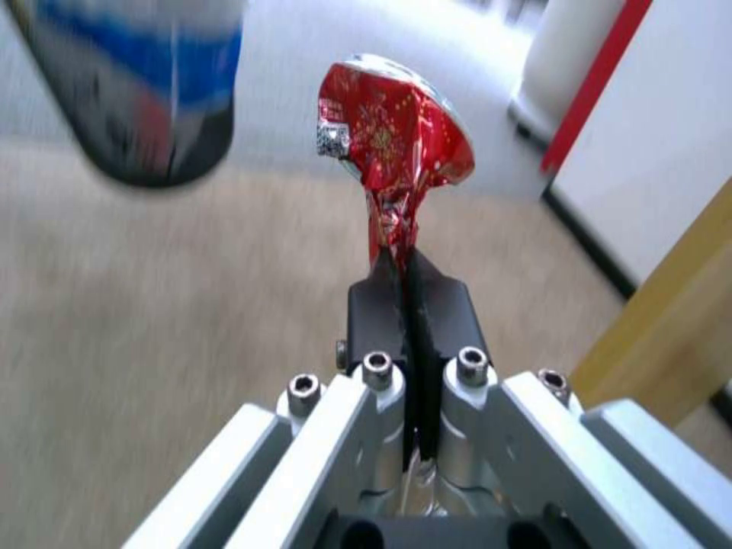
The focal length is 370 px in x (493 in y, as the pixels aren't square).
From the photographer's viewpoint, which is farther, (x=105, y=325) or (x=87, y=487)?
(x=105, y=325)

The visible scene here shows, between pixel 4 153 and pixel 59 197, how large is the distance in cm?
8.4

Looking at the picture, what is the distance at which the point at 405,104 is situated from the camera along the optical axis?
0.119m

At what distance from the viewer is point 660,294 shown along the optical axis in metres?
0.351

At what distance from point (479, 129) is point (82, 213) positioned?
72.9 centimetres

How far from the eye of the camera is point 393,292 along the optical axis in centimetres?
11.2

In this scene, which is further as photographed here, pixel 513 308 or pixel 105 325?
pixel 513 308

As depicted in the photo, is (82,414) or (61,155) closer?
(82,414)

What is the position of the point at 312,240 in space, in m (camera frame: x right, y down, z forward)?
(-0.076, -0.036, 0.508)

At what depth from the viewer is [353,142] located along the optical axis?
126 mm

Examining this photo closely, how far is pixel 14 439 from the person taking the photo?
0.303 m

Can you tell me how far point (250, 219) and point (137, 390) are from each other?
0.695 feet

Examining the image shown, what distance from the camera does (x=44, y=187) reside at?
0.432 meters

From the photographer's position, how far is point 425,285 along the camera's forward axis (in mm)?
114

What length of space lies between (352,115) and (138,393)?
1.091ft

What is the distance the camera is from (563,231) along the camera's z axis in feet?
2.321

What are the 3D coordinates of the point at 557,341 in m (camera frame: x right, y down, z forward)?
(0.280, 0.074, 0.543)
